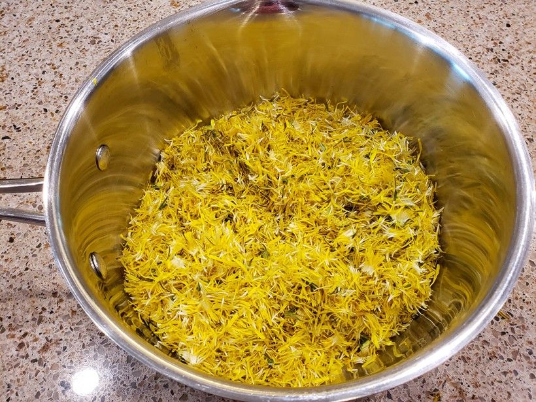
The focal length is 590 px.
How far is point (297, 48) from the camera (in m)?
0.36
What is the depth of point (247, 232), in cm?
33.7
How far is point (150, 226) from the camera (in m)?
0.35
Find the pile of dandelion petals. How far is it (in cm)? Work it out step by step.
Location: (283, 242)
Edges: (129, 292), (432, 195)
Span in the image = √((432 - 129)² + (292 - 195)²) = 318 px
Physical span ≈ 18.0 cm
Distance = focal length · physical span / span in the image = 590 · 18.0 / 318 = 33.4 cm
